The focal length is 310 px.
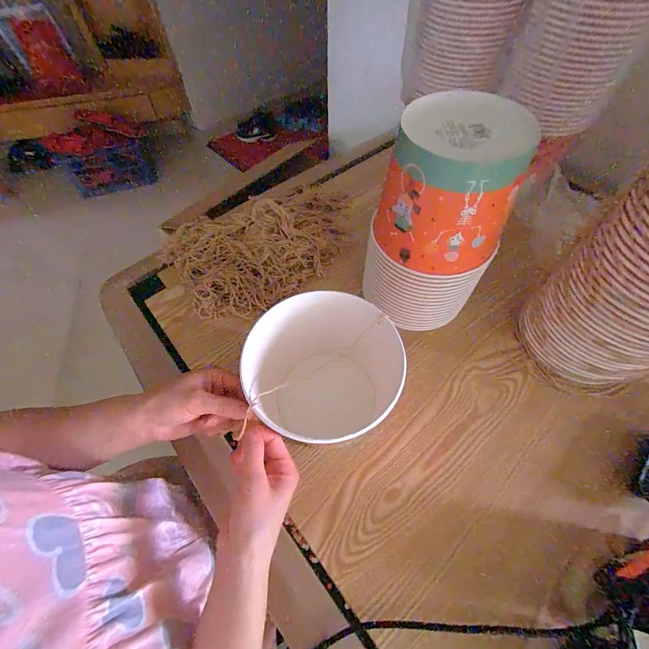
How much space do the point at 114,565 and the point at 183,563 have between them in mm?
79

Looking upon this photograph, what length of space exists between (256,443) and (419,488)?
21.0 cm

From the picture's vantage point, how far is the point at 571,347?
418 millimetres

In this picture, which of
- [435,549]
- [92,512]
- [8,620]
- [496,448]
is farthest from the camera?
[496,448]

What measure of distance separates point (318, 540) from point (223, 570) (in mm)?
117

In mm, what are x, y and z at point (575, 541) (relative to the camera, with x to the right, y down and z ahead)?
(274, 236, 339)

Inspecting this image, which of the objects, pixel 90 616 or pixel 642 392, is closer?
pixel 90 616

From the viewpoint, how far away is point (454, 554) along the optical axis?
335 mm

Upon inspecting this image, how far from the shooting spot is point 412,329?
0.470 meters

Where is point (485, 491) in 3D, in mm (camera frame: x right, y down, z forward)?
(189, 196, 366)

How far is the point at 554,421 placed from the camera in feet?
1.364

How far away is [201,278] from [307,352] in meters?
0.251

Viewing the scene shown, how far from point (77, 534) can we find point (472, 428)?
1.376 ft

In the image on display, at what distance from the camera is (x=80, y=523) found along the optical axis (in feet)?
0.828

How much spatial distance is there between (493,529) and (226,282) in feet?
1.576

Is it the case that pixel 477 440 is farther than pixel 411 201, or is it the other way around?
pixel 477 440

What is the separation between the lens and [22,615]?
191 mm

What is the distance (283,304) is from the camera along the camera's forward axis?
1.135 feet

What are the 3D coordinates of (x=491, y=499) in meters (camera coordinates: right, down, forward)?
(0.194, 0.203, 0.362)

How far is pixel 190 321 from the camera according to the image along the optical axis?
1.642 ft

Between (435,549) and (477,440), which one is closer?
(435,549)

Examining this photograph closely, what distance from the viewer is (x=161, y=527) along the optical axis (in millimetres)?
335

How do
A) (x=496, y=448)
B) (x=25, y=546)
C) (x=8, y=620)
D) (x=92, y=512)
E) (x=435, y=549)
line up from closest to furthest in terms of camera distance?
(x=8, y=620)
(x=25, y=546)
(x=92, y=512)
(x=435, y=549)
(x=496, y=448)
